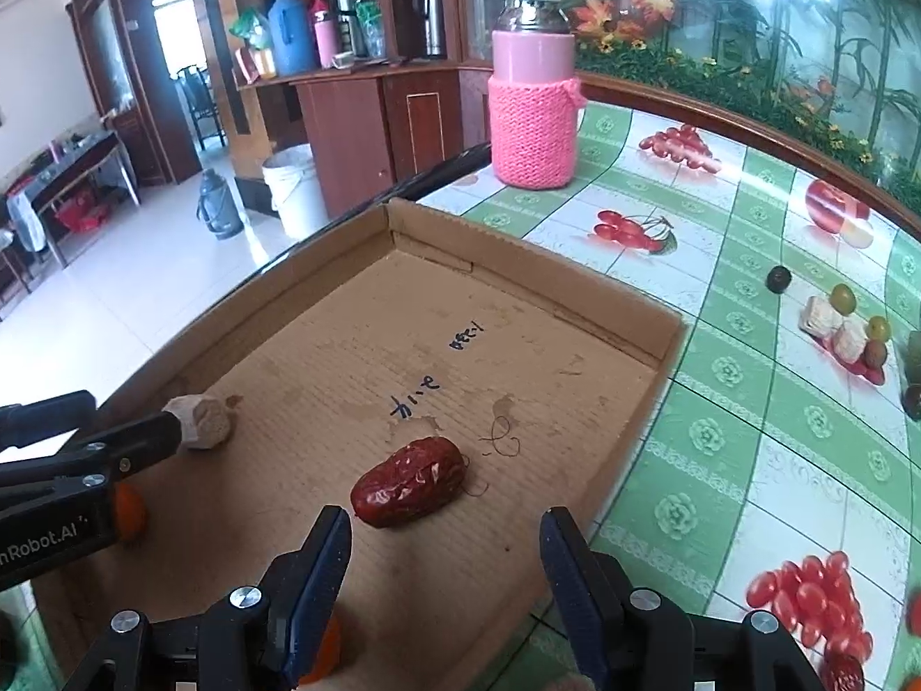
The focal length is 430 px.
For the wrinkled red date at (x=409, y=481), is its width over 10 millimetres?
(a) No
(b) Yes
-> (b) Yes
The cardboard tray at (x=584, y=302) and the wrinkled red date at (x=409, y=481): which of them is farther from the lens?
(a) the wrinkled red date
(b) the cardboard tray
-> (b) the cardboard tray
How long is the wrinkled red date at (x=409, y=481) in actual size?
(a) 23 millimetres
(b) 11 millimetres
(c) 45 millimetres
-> (c) 45 millimetres
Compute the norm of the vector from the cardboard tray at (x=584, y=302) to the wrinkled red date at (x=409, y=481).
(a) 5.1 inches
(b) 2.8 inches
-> (a) 5.1 inches
